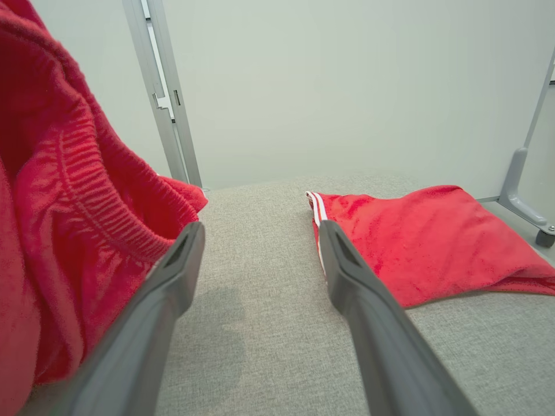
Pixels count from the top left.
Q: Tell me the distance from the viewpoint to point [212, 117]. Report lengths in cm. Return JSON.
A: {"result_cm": 70.1}
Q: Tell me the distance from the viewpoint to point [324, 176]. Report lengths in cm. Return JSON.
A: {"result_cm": 51.0}
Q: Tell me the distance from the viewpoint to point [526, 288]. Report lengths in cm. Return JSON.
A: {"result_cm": 25.9}
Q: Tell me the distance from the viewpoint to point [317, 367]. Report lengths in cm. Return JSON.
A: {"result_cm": 20.7}
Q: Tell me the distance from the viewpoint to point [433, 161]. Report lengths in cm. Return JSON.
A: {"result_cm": 88.7}
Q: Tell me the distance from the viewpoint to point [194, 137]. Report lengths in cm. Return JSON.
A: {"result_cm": 71.6}
